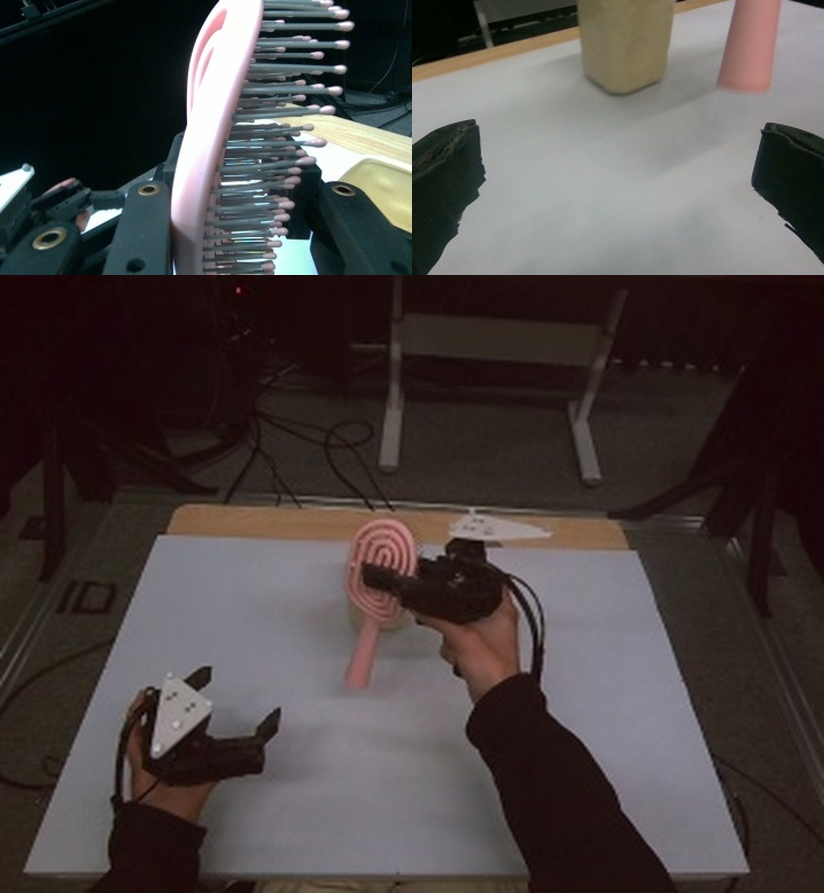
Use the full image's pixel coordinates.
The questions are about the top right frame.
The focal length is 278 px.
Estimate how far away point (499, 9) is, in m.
1.585
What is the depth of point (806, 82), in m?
0.322
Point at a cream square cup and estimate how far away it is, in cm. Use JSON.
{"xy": [626, 29], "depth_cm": 26.0}
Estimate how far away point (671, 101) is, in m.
0.303
